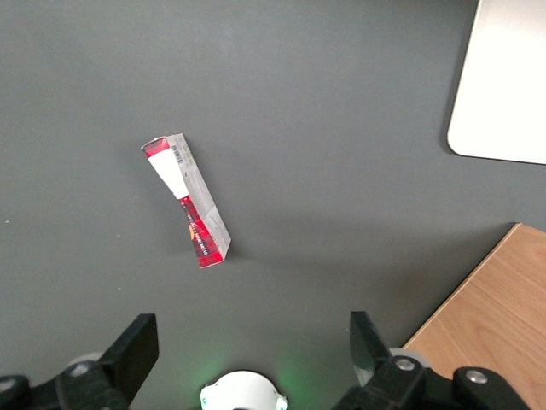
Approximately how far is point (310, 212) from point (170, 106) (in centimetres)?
30.6

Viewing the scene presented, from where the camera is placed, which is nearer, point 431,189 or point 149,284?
point 431,189

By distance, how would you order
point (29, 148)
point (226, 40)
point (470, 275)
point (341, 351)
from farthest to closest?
point (341, 351), point (470, 275), point (29, 148), point (226, 40)

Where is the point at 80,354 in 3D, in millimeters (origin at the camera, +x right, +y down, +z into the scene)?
(-420, 313, 709)

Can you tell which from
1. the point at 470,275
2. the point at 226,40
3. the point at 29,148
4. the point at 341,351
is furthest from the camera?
the point at 341,351

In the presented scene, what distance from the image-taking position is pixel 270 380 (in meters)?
0.72

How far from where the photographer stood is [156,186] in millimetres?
599

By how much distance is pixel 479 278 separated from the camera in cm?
59.9

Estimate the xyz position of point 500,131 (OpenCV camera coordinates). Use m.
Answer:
(0.381, -0.133, 0.557)

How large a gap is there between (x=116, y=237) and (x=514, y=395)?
65.3 cm

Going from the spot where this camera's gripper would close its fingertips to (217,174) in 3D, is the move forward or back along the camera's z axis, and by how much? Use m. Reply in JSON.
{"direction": "forward", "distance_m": 0.428}

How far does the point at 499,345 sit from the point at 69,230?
76.0 cm

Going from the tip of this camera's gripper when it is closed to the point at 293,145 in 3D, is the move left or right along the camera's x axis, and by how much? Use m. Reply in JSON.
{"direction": "right", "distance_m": 0.044}

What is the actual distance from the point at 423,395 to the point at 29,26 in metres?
0.70

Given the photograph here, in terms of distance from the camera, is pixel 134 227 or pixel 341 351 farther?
pixel 341 351

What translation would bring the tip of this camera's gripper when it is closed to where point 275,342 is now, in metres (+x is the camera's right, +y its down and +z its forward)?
(0.013, 0.226, 0.527)

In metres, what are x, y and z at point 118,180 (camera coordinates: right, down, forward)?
(-0.285, -0.052, 0.598)

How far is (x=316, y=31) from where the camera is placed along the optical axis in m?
0.52

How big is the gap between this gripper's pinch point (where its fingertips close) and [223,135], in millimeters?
452

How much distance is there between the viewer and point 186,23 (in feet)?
1.71

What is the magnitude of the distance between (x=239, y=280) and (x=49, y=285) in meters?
0.38

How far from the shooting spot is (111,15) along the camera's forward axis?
1.710 ft

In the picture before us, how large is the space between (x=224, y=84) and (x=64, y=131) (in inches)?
11.58

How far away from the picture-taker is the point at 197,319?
2.224 ft

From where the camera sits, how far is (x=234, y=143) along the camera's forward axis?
0.57 meters

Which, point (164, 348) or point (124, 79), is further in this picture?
point (164, 348)

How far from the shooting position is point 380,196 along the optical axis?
59.7 cm
